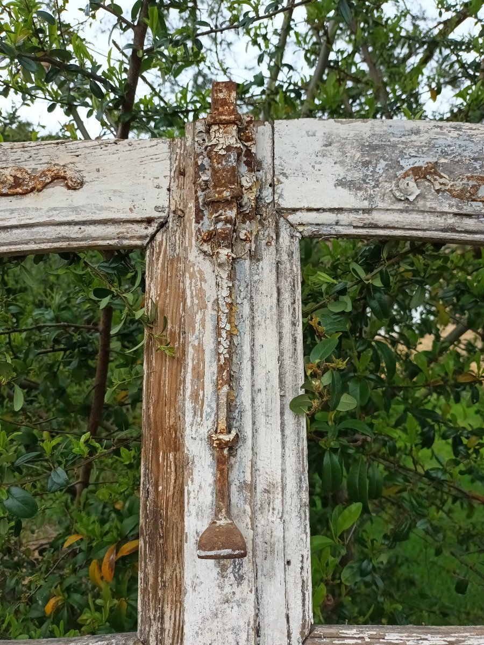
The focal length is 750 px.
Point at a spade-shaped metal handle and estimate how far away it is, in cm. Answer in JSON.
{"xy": [221, 522], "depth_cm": 43.9}
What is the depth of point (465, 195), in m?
0.497
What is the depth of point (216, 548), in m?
0.427
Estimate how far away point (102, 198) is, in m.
0.497
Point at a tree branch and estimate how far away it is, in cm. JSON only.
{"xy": [97, 391], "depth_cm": 72.6}
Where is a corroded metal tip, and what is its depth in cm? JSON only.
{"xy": [221, 542], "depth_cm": 42.9}
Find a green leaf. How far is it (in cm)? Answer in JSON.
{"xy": [358, 483], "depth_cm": 58.0}
